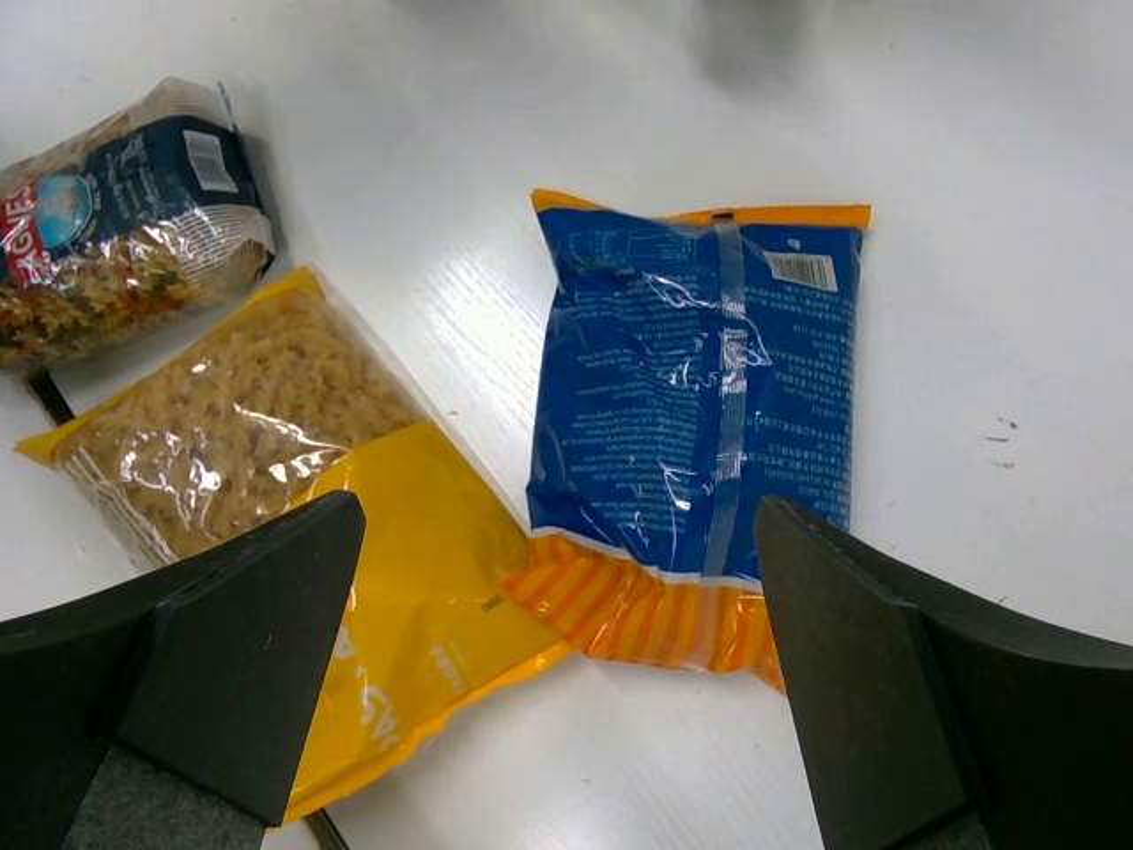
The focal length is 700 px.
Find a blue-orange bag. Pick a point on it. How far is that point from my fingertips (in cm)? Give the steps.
Where the fingertips would meet: at (554, 509), depth ≈ 14.9 cm
Blue-orange bag: at (700, 408), depth ≈ 32.7 cm
Forward = object depth - fingertip depth = 32.7 - 14.9 = 17.8 cm
Right of the fingertips ≈ 6.1 cm
Down from the fingertips ≈ -2.5 cm
Distance = sqrt(forward^2 + right^2 + down^2) = sqrt(17.8^2 + 6.1^2 + (-2.5)^2) = 19.0 cm
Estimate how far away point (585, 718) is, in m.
0.359
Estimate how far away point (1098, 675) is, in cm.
5.0
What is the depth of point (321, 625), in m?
0.130
